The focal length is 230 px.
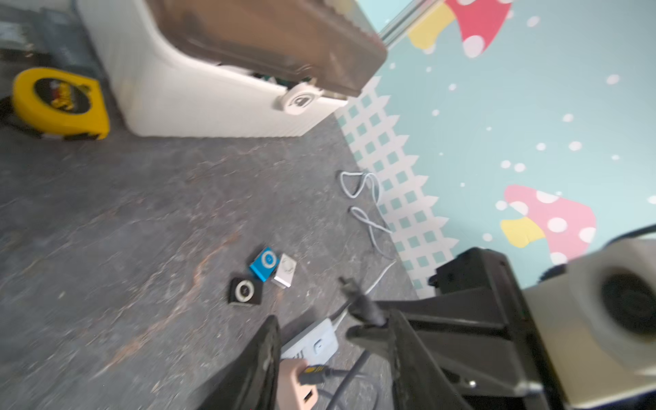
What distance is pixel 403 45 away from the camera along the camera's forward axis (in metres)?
0.618

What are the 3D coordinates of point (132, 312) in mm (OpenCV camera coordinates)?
(-180, 97, 207)

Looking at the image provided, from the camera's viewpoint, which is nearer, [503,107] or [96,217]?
[96,217]

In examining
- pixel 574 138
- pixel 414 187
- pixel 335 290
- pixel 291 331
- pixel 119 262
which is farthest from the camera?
pixel 414 187

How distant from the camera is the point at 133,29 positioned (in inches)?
7.65

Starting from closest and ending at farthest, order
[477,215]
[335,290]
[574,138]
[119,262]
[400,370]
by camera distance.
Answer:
[400,370], [119,262], [335,290], [574,138], [477,215]

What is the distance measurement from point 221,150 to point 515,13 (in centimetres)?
64.8

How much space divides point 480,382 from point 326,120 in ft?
2.032

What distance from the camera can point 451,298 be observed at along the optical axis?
5.00 inches

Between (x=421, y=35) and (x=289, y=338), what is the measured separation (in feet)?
2.296

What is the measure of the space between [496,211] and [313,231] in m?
0.461

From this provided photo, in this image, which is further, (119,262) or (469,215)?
(469,215)

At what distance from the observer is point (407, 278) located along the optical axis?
662 mm

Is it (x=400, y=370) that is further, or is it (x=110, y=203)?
(x=110, y=203)

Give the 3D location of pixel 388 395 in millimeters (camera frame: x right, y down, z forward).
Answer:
(103, 335, 416)

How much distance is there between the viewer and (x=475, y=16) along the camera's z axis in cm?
52.4

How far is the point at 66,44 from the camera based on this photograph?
226 millimetres

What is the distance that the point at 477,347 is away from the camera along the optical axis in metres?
0.114

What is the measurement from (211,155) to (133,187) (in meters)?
0.104

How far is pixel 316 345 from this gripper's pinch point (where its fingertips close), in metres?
0.250

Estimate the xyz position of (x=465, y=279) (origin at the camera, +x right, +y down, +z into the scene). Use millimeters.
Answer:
(88, 50, 151)

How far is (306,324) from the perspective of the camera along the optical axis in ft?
1.127

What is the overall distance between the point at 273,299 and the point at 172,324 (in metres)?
0.120

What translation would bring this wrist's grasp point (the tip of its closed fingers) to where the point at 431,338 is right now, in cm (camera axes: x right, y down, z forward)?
(4.9, 1.5, 1.9)

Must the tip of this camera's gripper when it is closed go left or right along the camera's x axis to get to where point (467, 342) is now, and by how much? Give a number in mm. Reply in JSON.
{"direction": "right", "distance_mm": 68}

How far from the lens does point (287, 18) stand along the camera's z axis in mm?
213

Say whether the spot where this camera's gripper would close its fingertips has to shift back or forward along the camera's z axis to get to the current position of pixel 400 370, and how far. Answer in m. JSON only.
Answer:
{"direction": "back", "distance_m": 0.018}
